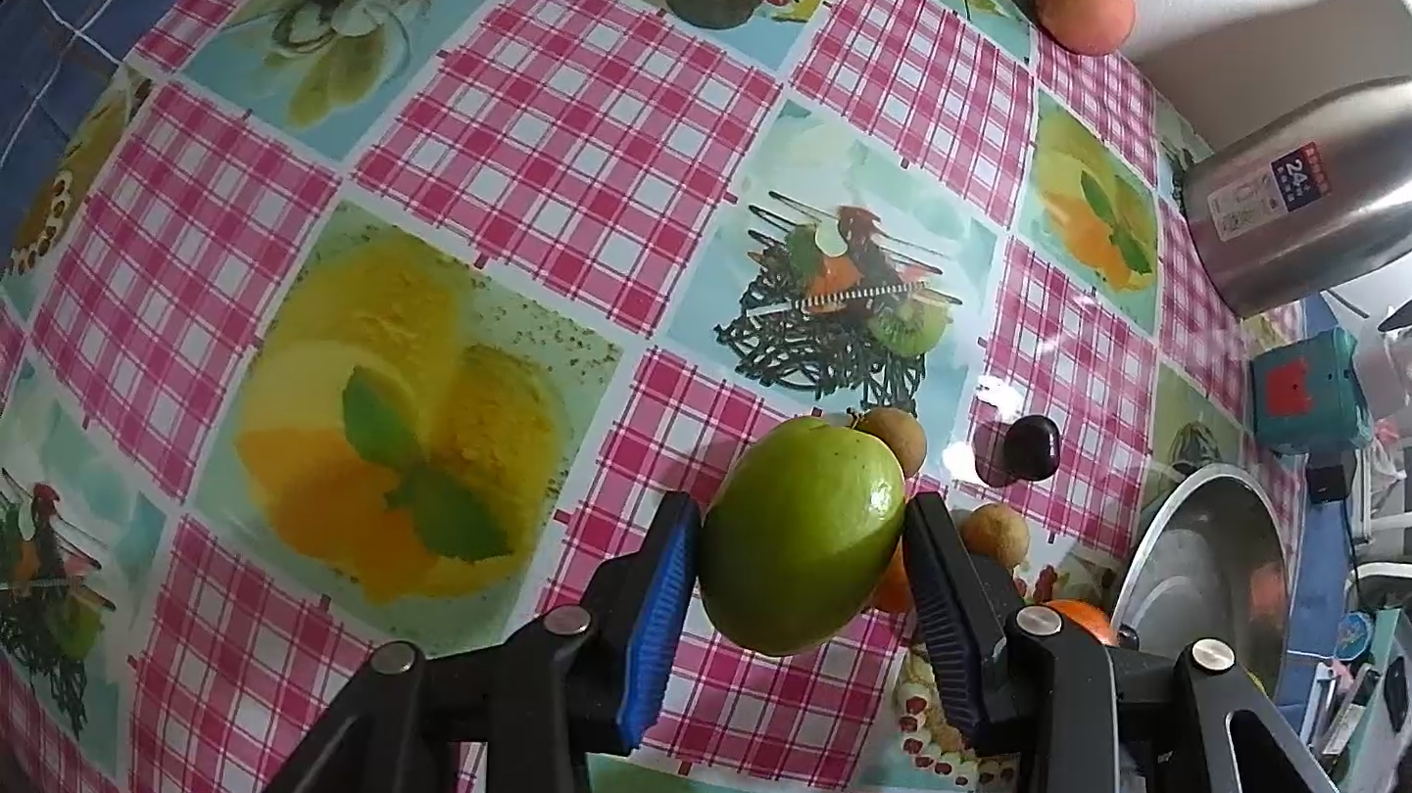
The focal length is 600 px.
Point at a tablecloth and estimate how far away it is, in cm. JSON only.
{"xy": [550, 119], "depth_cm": 19.3}
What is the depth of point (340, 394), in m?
0.14
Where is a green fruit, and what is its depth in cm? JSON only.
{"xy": [804, 536], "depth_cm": 10.4}
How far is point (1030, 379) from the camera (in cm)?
25.1
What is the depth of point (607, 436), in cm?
17.7
